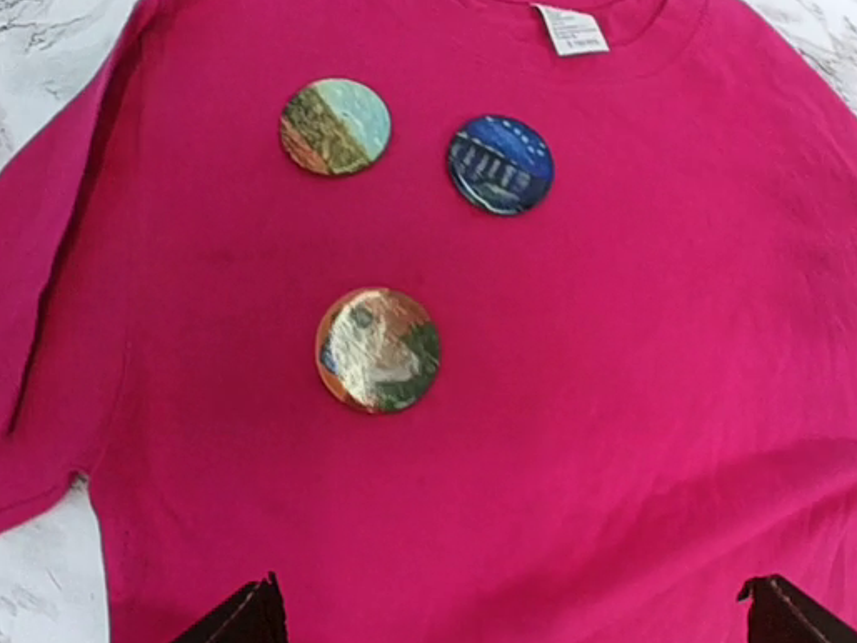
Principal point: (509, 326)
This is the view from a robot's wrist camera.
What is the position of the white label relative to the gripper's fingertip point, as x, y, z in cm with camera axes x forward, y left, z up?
(14.1, -2.7, 19.0)
